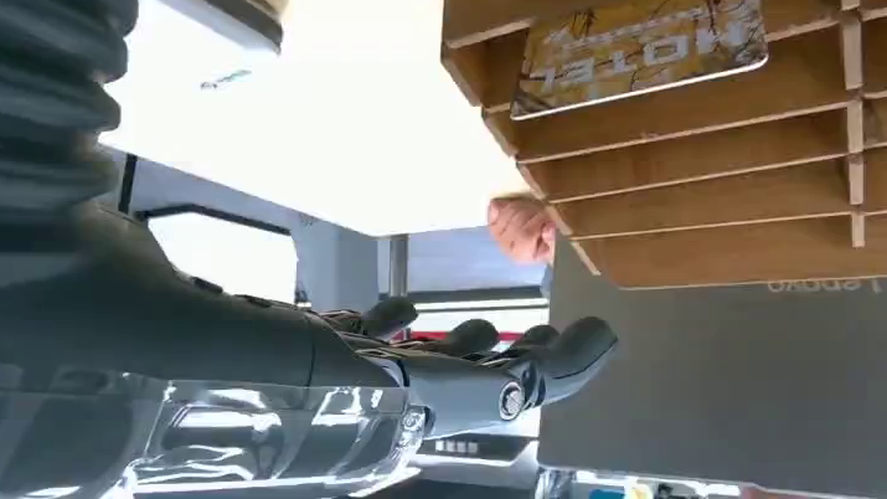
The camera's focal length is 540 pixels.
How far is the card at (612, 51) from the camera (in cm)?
11.1
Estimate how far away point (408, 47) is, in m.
0.301
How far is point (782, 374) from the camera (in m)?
0.325
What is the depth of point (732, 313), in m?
0.354
